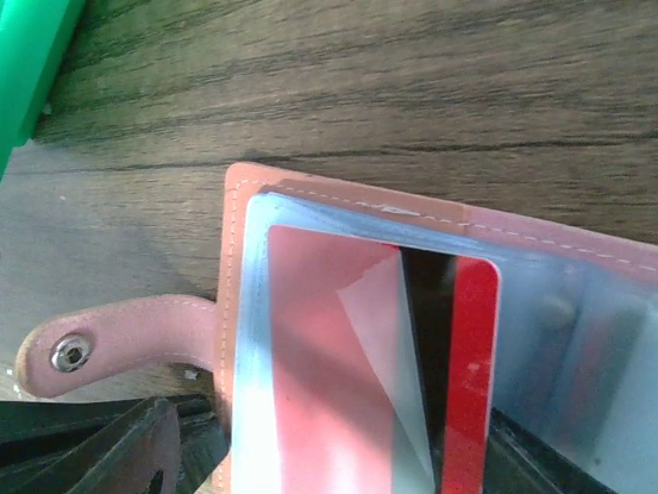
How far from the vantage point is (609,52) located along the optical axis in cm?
7.7

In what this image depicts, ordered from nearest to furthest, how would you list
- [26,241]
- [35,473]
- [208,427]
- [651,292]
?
1. [651,292]
2. [35,473]
3. [208,427]
4. [26,241]

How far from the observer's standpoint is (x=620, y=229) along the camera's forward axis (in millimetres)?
80

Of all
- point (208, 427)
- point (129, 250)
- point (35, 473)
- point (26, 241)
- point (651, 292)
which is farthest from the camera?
point (26, 241)

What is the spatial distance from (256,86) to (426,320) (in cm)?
6.8

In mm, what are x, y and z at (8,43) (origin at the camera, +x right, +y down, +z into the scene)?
(-73, -47, 103)

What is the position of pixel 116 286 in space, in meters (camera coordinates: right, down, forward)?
(-0.072, 0.013, 0.153)

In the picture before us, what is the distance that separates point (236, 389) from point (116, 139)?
83 millimetres

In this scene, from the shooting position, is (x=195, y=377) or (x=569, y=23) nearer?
(x=569, y=23)

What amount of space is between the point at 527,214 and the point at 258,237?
2.24 inches

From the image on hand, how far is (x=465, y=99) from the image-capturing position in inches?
3.51

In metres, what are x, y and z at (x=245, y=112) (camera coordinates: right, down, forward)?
(-0.021, -0.033, 0.114)

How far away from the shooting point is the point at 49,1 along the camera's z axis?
0.10 metres

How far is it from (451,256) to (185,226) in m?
0.08

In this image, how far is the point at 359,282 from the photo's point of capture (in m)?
0.09

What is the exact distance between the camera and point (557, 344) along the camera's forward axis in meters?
0.08

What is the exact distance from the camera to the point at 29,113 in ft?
0.48

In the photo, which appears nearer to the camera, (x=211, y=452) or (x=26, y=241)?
(x=211, y=452)

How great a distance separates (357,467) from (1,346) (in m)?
0.19

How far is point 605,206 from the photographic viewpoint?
0.08 meters

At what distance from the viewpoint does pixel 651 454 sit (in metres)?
0.07

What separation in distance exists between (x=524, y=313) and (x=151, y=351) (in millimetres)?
96

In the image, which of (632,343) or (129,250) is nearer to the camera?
(632,343)
